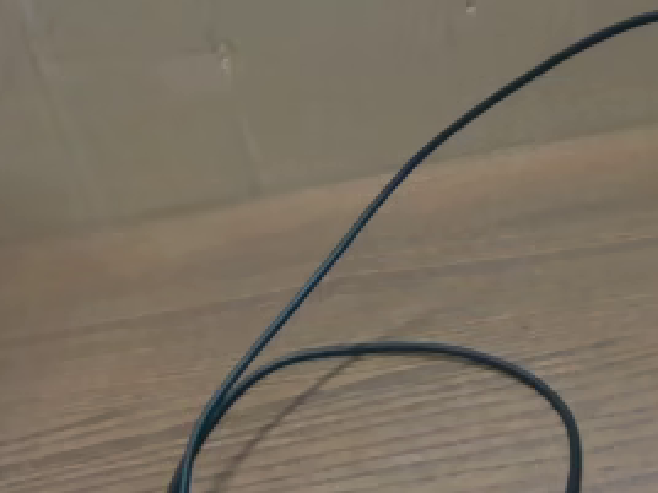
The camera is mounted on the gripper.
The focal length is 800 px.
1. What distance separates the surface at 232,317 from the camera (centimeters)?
Close to 50.6 centimeters.
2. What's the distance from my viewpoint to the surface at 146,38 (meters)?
Depth: 0.618 meters.
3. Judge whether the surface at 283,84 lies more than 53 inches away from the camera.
No.
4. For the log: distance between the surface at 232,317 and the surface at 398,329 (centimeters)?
About 11.5 centimeters apart.
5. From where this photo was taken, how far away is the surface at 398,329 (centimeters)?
About 44.8 centimeters from the camera.
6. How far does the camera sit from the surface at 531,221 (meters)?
I'd estimate 0.513 meters.
